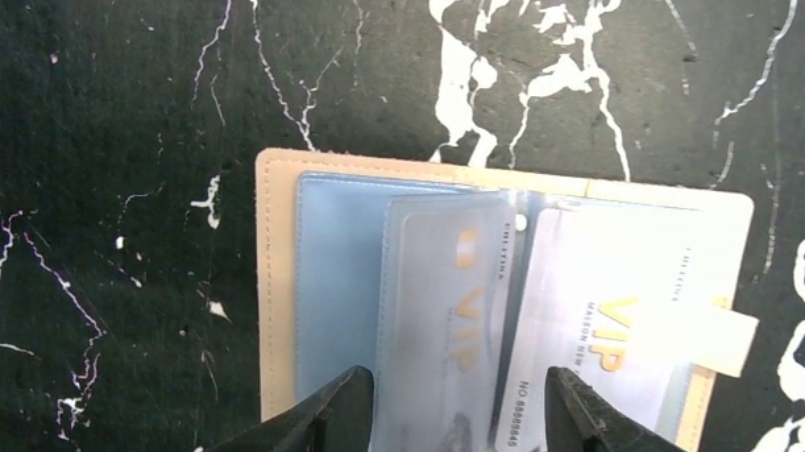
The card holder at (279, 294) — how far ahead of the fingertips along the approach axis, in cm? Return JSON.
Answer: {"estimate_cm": 3.9}
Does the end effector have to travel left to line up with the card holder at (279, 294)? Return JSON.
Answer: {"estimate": true}
